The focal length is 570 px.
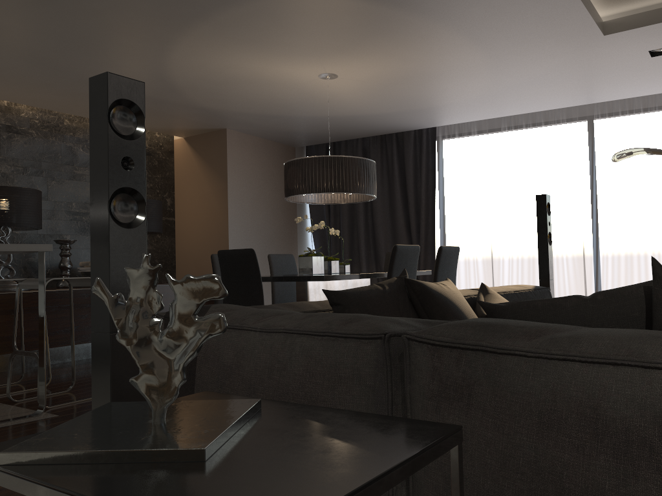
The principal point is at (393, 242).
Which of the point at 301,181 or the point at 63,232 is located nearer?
the point at 301,181

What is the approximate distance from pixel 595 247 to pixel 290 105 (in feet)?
12.3

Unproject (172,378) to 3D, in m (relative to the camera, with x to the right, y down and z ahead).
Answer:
(-0.35, 0.22, 0.91)

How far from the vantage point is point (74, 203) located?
614 cm

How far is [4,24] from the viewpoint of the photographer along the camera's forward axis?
379cm

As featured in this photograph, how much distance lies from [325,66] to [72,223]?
3430 mm

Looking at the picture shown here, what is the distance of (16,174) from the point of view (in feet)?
18.6

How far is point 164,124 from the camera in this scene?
6.51 meters

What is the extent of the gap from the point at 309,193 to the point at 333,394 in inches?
136

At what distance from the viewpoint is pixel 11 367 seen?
12.0 feet

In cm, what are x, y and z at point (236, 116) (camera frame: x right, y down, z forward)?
(-172, -138, 624)

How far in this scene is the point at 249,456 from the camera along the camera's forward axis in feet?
2.55

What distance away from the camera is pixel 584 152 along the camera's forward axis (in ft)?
21.7

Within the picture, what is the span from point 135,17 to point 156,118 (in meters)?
2.64

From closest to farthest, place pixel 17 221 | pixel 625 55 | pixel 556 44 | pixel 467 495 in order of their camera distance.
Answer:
pixel 467 495 → pixel 556 44 → pixel 625 55 → pixel 17 221

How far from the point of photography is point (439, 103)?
5.95 m

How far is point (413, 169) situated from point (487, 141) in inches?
39.4

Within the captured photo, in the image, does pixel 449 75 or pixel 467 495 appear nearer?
pixel 467 495

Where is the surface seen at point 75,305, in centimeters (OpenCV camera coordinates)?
(-302, 60, 540)

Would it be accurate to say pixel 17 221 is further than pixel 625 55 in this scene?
Yes

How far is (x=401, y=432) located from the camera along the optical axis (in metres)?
0.87

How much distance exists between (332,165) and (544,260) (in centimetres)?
185

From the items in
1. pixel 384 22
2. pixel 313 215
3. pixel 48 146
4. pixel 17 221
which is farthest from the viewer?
pixel 313 215
